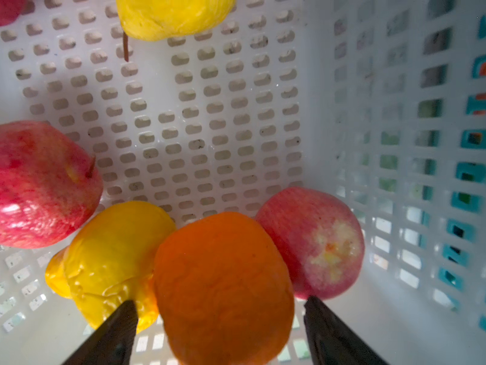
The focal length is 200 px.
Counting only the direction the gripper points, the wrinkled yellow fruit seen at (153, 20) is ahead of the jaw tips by 5.2 centimetres.
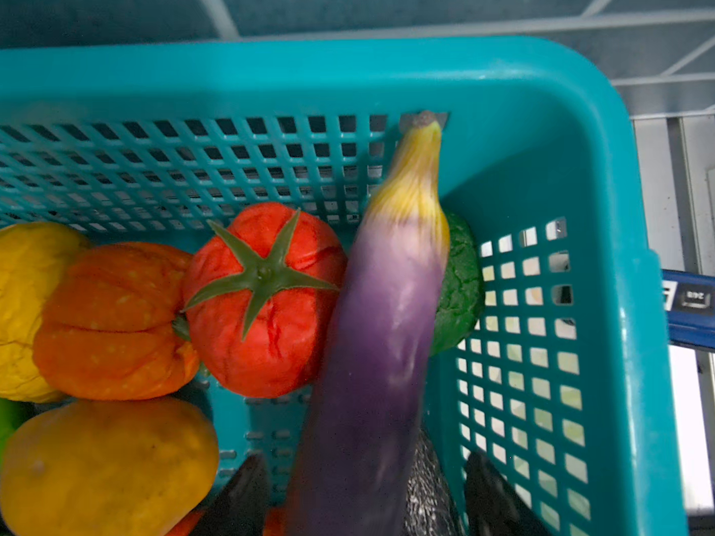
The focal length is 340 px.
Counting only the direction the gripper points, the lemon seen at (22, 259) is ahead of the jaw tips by 7.9 centimetres.
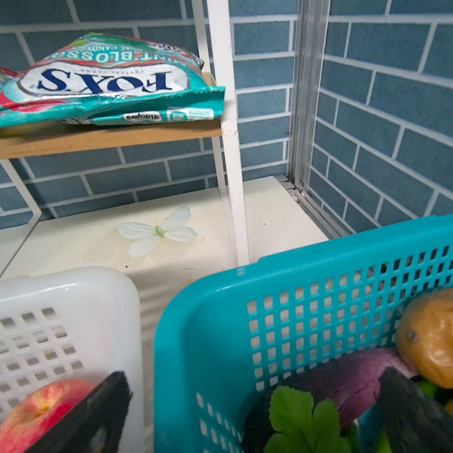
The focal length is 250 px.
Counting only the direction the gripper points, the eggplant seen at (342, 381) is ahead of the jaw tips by 4.6 centimetres.
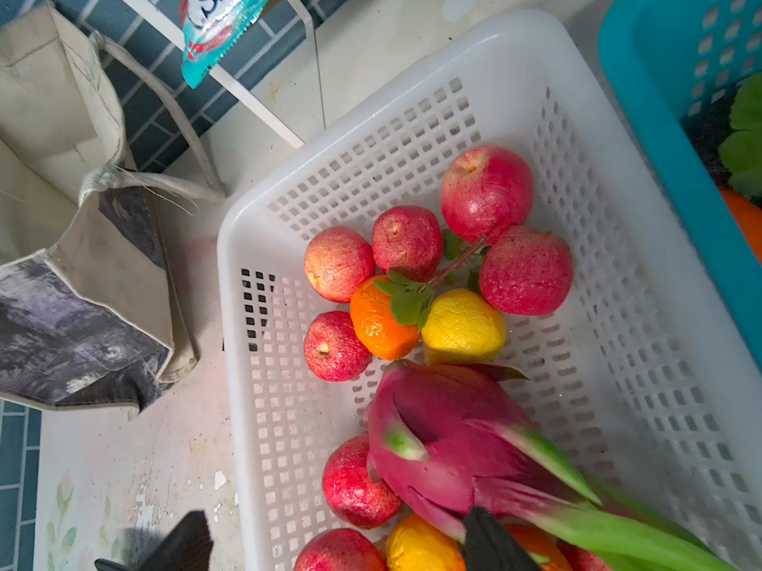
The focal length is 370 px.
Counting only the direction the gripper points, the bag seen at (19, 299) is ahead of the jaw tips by 22.5 centimetres.
